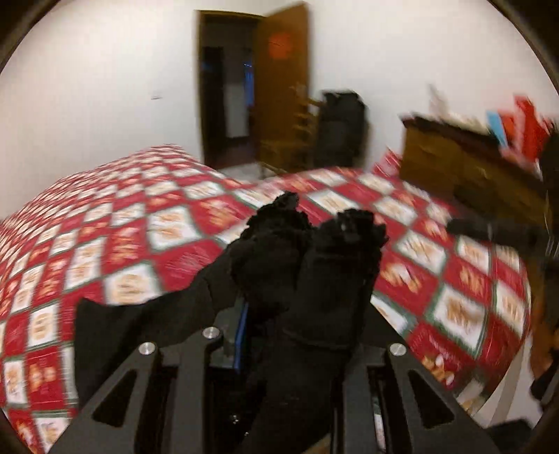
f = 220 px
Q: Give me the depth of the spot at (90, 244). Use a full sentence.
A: The spot at (90, 244) lies at roughly 0.33 metres from the camera.
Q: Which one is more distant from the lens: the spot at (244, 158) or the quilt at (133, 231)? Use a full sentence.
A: From the camera's viewpoint, the farther of the spot at (244, 158) and the quilt at (133, 231) is the spot at (244, 158).
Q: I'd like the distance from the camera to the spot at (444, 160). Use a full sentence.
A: The spot at (444, 160) lies at roughly 0.69 metres from the camera.
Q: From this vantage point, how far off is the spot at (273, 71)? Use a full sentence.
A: The z-distance from the camera to the spot at (273, 71) is 1.86 metres.
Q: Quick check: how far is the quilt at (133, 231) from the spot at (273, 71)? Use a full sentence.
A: The quilt at (133, 231) and the spot at (273, 71) are 2.39 metres apart.
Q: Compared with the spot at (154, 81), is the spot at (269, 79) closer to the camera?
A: No.
